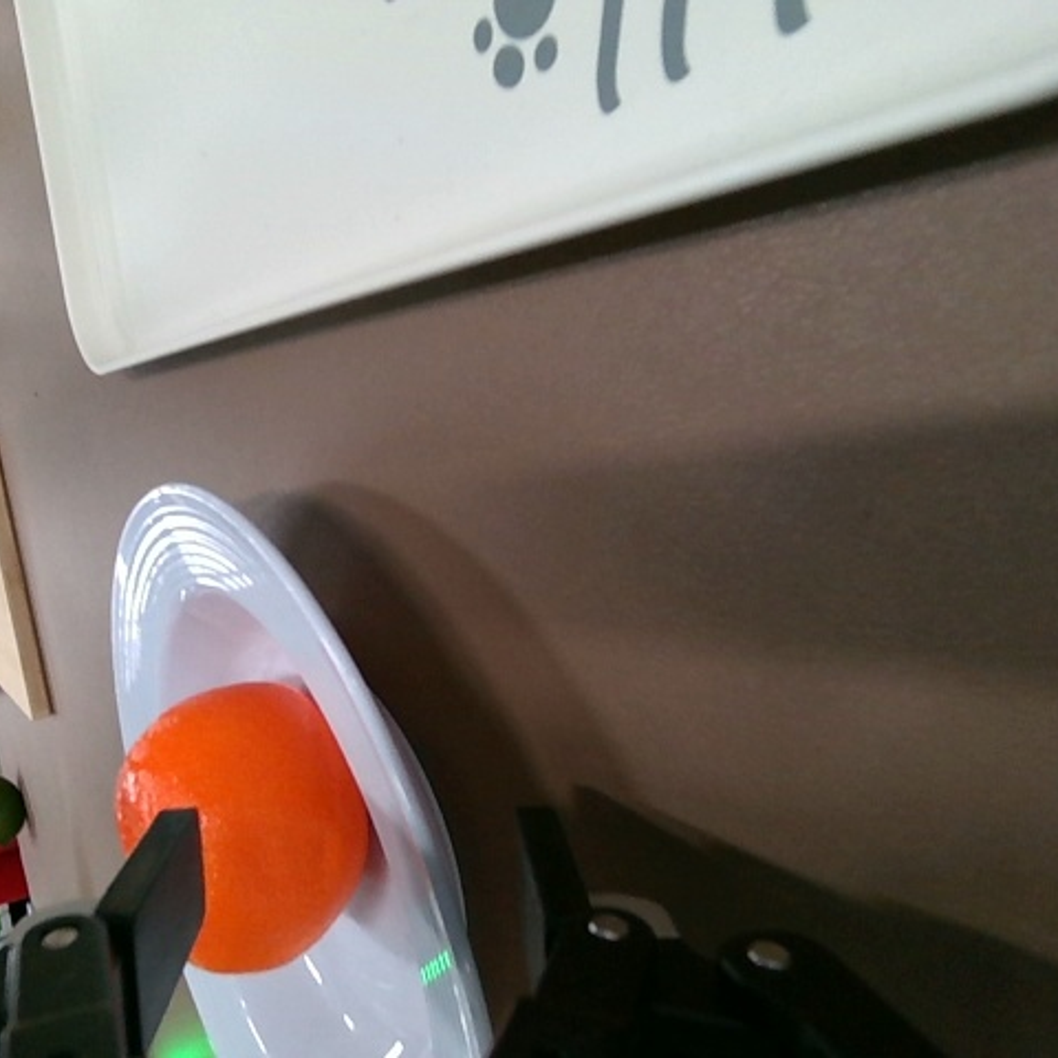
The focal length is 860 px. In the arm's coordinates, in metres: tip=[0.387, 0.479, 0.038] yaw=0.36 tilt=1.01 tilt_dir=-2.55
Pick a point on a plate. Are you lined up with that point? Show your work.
Plate: pixel (203, 596)
Going straight down, the gripper lands at: (383, 831)
Offset right in the image ≈ -0.102 m
Offset up in the image ≈ 0.015 m
Image right, in the arm's axes = (cos(yaw), sin(yaw)) = (cos(0.36), sin(0.36)) = (0.936, 0.352)
Image up, in the arm's axes = (-sin(yaw), cos(yaw)) = (-0.352, 0.936)
Move = offset right × image right + offset up × image up = -0.102 × (0.936, 0.352) + 0.015 × (-0.352, 0.936) = (-0.101, -0.022) m
Goal = tip + move = (0.387, 0.479) + (-0.101, -0.022) = (0.286, 0.457) m
Length of the move = √((-0.101)² + (-0.022)²) = 0.103 m
Lined up (within 0.02 m)? 0.103 ≥ 0.02, so no
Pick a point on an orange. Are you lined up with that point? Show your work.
Orange: pixel (247, 754)
Going straight down, the gripper lands at: (383, 831)
Offset right in the image ≈ -0.053 m
Offset up in the image ≈ -0.008 m, after correcting for the viewing angle (in raw pixels, the point is above the landing spot)
Image right, in the arm's axes = (cos(yaw), sin(yaw)) = (cos(0.36), sin(0.36)) = (0.936, 0.352)
Image up, in the arm's axes = (-sin(yaw), cos(yaw)) = (-0.352, 0.936)
Move = offset right × image right + offset up × image up = -0.053 × (0.936, 0.352) + (-0.008) × (-0.352, 0.936) = (-0.047, -0.026) m
Goal = tip + move = (0.387, 0.479) + (-0.047, -0.026) = (0.340, 0.453) m
Length of the move = √((-0.047)² + (-0.026)²) = 0.054 m
Lined up (within 0.02 m)? 0.054 ≥ 0.02, so no
